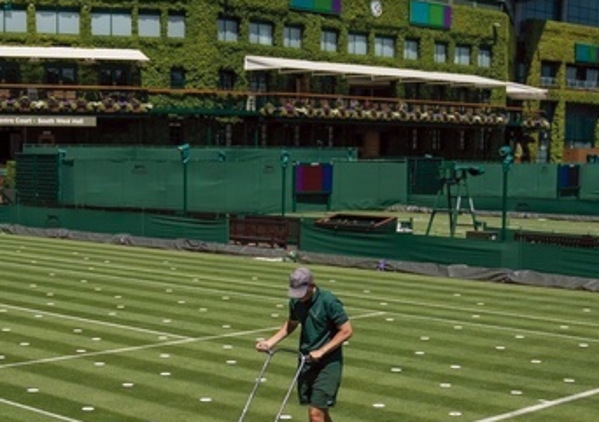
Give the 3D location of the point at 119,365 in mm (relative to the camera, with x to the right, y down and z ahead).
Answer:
(-3045, 2608, 19466)

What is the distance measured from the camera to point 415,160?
72.6m

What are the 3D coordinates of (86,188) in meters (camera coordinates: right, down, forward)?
(-10.07, -1.08, 54.83)

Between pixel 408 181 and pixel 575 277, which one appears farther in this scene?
pixel 408 181

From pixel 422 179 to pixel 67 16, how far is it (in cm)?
2635

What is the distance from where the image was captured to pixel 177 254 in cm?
4118

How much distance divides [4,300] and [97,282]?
440 cm

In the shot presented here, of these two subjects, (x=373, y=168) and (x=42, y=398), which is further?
(x=373, y=168)

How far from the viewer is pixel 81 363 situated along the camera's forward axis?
64.3 feet

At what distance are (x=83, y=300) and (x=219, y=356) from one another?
836 cm

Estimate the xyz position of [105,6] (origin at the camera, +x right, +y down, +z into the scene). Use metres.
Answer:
(-13.18, -13.89, 79.82)

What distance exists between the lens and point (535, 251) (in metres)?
34.0

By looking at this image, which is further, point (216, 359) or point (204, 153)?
point (204, 153)

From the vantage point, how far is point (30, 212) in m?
49.8

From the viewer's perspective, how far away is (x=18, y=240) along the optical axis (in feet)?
152

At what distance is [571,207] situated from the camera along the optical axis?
6532 centimetres

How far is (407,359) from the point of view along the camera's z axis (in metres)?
20.5

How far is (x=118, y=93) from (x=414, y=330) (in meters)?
57.9

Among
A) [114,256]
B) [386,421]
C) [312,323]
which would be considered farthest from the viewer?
[114,256]

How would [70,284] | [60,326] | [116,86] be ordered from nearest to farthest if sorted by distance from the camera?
[60,326] < [70,284] < [116,86]

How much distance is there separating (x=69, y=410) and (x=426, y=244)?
21653 mm

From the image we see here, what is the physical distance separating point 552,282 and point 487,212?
35386 millimetres

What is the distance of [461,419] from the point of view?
52.3 feet
